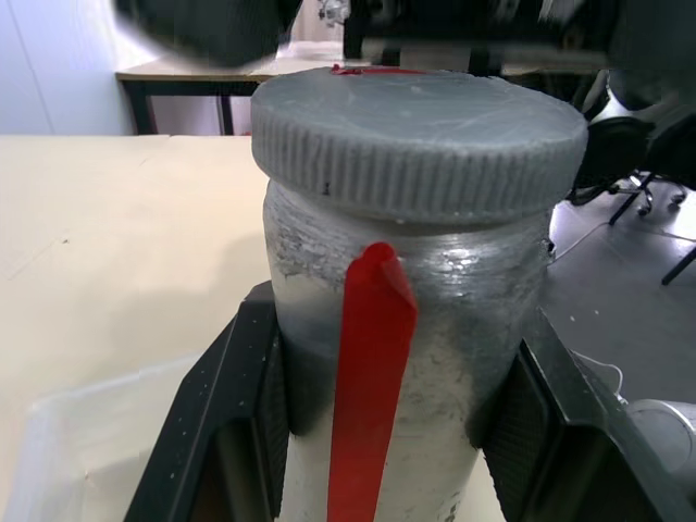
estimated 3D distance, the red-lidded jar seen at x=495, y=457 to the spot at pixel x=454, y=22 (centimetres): not in view
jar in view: yep
